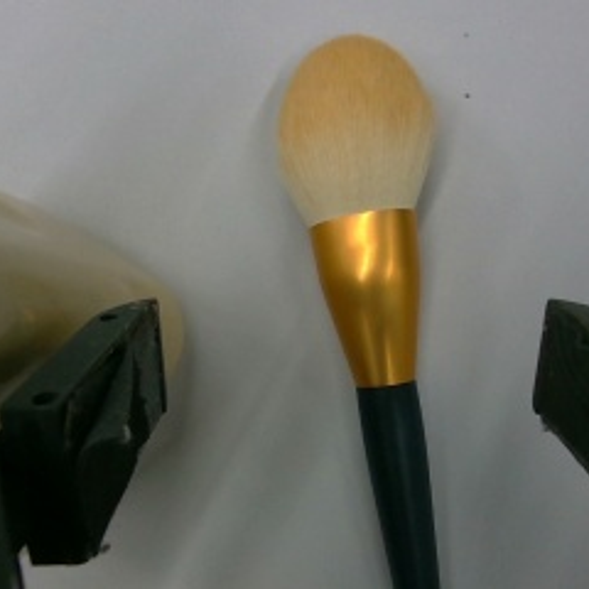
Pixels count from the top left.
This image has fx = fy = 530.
Is the gold ferrule seen at (364, 244) narrow enough for a 54 mm grip? Yes or no?
yes
Assuming the gold ferrule seen at (364, 244) stays put, should the makeup brush seen at (357, 123) be carried down or up in the picture to reach it?
down
